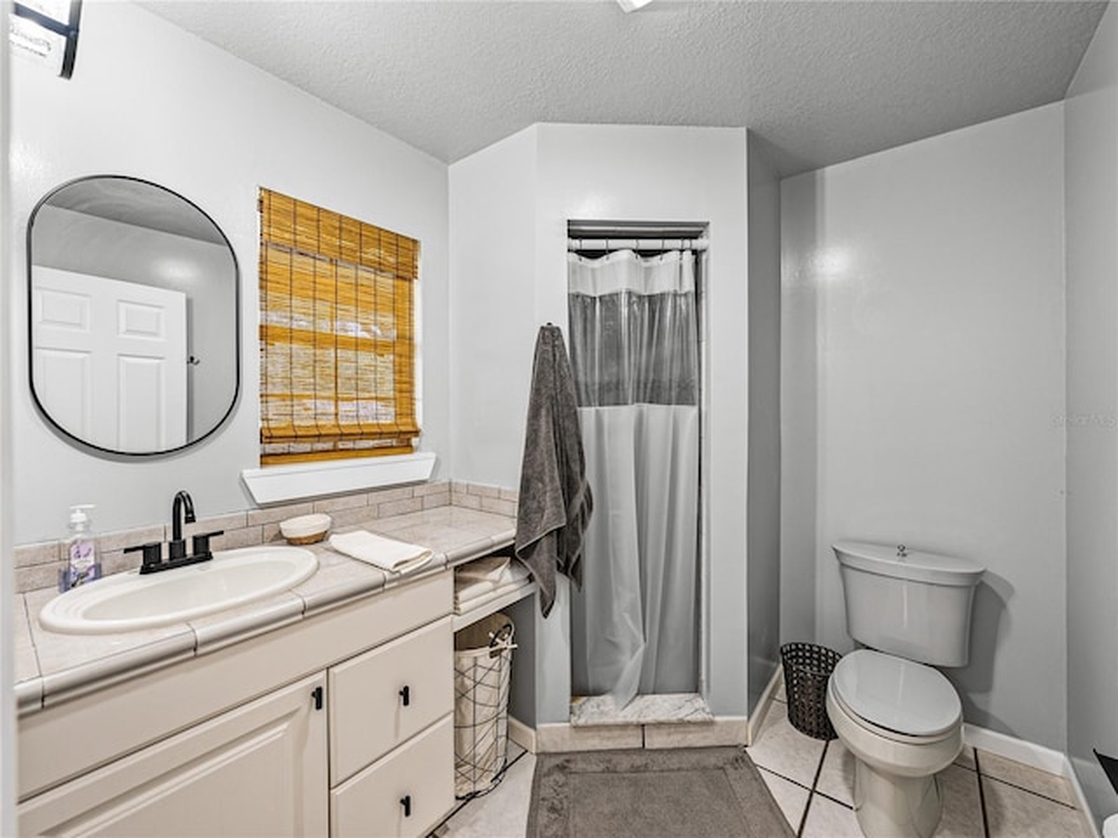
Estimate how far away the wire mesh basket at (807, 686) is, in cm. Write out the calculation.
Opposite edges: (813, 643), (807, 736)
True size ≈ 38.4 cm
Size in pixels = √((813 - 807)² + (736 - 643)²) = 93 px
Focal length ≈ 500 px
Depth = focal length · true size / size in pixels = 500 · 38.4 / 93 = 206.5 cm
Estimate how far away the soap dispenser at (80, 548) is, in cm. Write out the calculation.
Opposite edges: (80, 504), (80, 585)
True size ≈ 20.1 cm
Size in pixels = 585 - 504 = 81 px
Depth = focal length · true size / size in pixels = 500 · 20.1 / 81 = 124.1 cm
